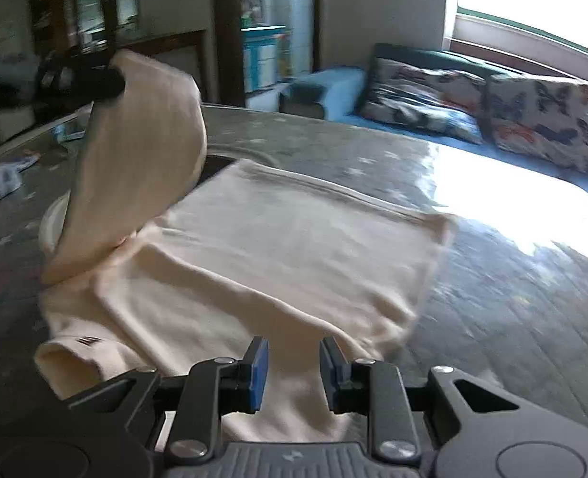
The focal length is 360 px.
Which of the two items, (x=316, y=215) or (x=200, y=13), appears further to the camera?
(x=200, y=13)

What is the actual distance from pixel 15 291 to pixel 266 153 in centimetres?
37.2

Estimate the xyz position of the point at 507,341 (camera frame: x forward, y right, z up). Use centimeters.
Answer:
(22.8, 16.4, -7.6)

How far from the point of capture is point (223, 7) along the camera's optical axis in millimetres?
2150

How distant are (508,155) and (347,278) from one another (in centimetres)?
153.1

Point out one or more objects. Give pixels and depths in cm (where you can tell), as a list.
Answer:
- sleeve [135,158]
- round table [531,292]: 26.9 cm

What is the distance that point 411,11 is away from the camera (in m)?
1.633

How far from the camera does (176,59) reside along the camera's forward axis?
237.8 centimetres

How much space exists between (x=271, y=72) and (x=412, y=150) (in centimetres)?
340.3

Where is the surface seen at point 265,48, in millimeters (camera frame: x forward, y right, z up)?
(3140, -280, 1895)

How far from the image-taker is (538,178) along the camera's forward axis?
1.537 feet

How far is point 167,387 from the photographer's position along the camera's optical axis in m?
0.085

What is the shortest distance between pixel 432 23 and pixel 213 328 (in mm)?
2065

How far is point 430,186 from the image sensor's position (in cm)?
42.2

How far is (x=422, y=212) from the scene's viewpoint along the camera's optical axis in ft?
1.161

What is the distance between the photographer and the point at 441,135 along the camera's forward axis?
4.896 feet

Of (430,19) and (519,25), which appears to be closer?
(430,19)

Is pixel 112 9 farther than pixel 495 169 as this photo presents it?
Yes
